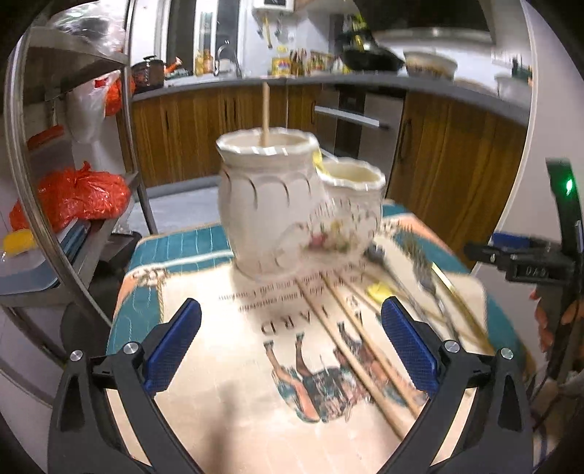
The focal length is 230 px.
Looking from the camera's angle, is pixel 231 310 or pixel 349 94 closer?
pixel 231 310

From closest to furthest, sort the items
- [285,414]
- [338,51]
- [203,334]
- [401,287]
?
[285,414], [203,334], [401,287], [338,51]

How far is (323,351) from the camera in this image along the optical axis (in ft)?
0.54

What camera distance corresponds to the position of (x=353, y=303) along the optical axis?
0.680 feet

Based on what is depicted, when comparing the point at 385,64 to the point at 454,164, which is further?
the point at 385,64

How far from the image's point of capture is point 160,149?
49.83 inches

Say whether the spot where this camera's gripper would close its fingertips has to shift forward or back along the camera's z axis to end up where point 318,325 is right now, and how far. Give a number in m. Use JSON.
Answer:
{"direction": "forward", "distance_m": 0.056}

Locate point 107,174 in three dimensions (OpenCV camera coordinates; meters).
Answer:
(-0.508, -0.181, 0.454)

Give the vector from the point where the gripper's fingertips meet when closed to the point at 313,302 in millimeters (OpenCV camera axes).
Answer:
(23, 25, 76)

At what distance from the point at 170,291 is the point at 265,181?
0.15 meters

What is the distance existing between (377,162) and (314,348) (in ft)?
2.47

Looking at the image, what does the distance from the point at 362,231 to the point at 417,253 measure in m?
0.12

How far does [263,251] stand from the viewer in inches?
7.50

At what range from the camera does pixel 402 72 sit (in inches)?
37.06

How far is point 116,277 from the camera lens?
0.55 m

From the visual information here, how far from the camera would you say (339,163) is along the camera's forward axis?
247 mm

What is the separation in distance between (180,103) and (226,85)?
0.32 m

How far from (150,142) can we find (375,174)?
1.54 metres

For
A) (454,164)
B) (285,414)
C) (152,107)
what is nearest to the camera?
(285,414)

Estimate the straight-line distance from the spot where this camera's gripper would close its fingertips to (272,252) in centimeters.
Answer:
6.5

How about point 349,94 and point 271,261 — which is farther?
point 349,94

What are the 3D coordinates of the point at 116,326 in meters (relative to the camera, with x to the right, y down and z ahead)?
(-0.167, 0.085, 0.159)

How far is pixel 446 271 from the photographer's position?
0.790 feet

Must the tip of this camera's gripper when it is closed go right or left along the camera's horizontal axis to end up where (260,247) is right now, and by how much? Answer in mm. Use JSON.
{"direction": "left", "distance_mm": 24}

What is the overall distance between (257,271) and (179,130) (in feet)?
4.78

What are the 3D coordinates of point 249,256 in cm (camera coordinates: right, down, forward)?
(-3.5, 1.5, 19.9)

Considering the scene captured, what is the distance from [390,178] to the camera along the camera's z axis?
70.0 centimetres
